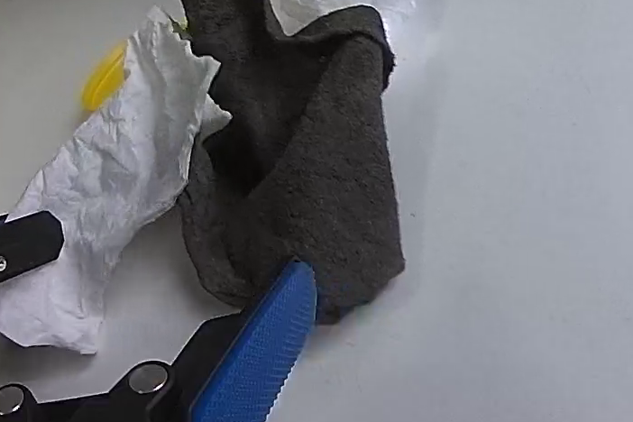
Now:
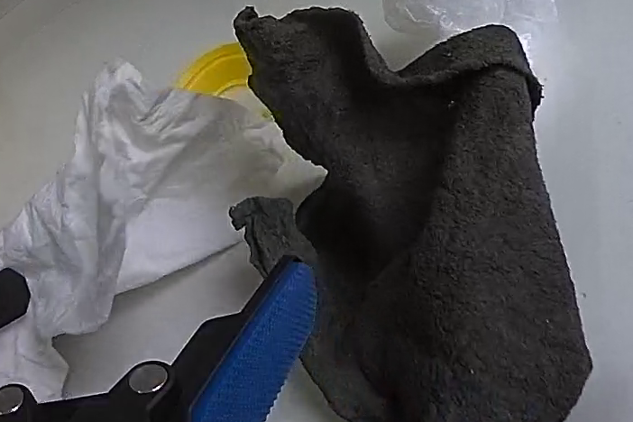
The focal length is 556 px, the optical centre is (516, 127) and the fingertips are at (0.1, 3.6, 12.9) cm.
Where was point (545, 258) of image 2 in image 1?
[374, 176]
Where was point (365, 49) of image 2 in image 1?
[266, 13]
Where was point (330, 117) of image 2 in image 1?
[234, 63]
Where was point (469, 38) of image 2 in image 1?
[342, 13]
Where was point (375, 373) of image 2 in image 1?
[239, 259]
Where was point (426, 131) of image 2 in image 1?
[303, 82]
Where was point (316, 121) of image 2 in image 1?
[223, 65]
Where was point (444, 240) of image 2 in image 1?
[300, 151]
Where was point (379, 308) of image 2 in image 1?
[249, 208]
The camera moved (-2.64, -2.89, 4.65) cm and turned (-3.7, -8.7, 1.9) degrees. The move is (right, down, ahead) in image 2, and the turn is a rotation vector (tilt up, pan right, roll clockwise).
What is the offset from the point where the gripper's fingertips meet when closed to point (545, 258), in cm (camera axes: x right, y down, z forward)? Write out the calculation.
Same point in image 1: (374, 176)
Lens distortion: small
Without the rotation = (374, 176) rotated by (3.7, 8.7, -1.9) degrees = (463, 142)
Shift in y = 142 − 258 = -116 px
Pixels from centre = 142 − 127 = 15 px
Depth = (focal length × move down − pixels from centre × move ahead) ÷ shift = (556 × (-2.89) − 15 × 4.65) ÷ (-116) = (-1606.84 − 69.75) ÷ (-116) = -1676.59 ÷ (-116) = 14.5 cm
Right of the camera = (x − centre x) × depth ÷ focal length = (545 − 516) × 14.5 ÷ 556 = 0.8 cm
Down from the camera = (y − centre y) × depth ÷ focal length = (258 − 127) × 14.5 ÷ 556 = 3.4 cm
Offset = (right, down, depth) − fingertips = (0.8, 3.4, 14.5) − (0.1, 3.6, 12.9) = (0.7, -0.2, 1.6) cm
If I closed now, would that point be between the fingertips? no
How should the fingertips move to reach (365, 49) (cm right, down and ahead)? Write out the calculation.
Same point in image 1: (266, 13)
Lens distortion: too large to triangulate
Estimated depth ≈ 15.0 cm
Right of the camera ≈ -4.2 cm
Down from the camera ≈ -2.2 cm
Offset = (right, down, depth) − fingertips = (-4.2, -2.2, 15.0) − (0.1, 3.6, 12.9) = (-4.3, -5.8, 2.1) cm
If I closed now, would that point be between the fingertips? no
